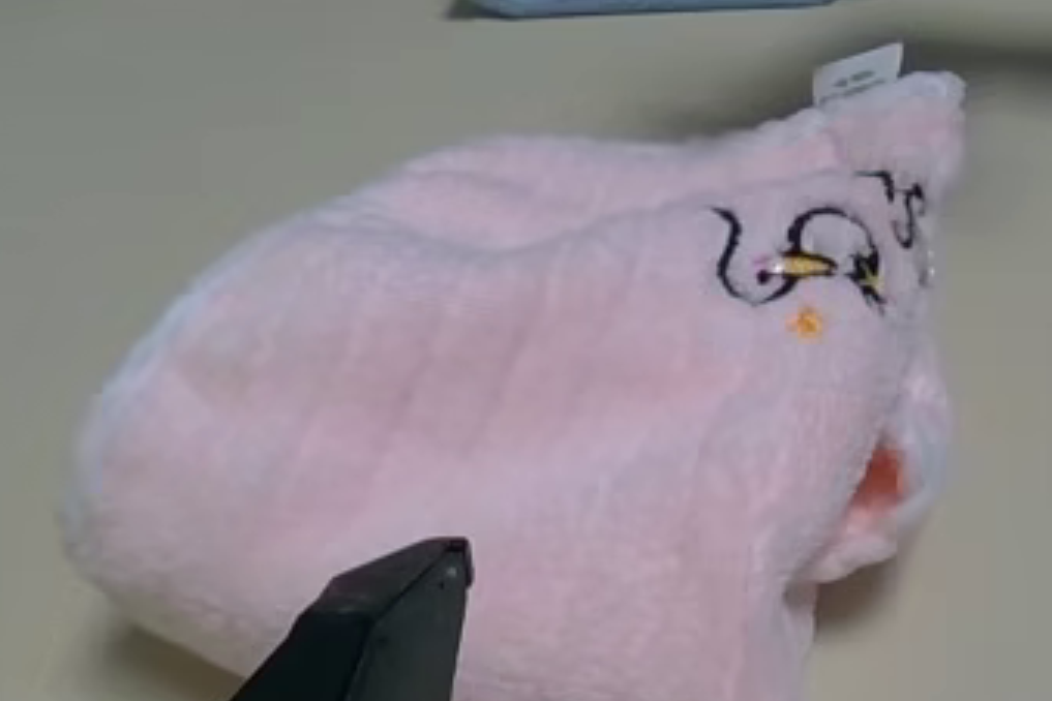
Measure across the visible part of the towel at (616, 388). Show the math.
Physical size ≈ 13.4 cm
Opposite edges: (213, 270), (934, 482)
Apparent size = √((934 − 213)² + (482 − 270)²) = 752 px
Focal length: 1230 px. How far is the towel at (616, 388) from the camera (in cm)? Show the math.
Distance from the camera = focal length × physical size ÷ apparent size = 1230 × 13.4 ÷ 752 = 21.9 cm
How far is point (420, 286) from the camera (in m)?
0.221
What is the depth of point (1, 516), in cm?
26.4
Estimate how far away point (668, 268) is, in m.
0.230
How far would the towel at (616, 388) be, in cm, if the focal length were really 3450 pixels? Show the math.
Distance from the camera = focal length × physical size ÷ apparent size = 3450 × 13.4 ÷ 752 = 61.5 cm
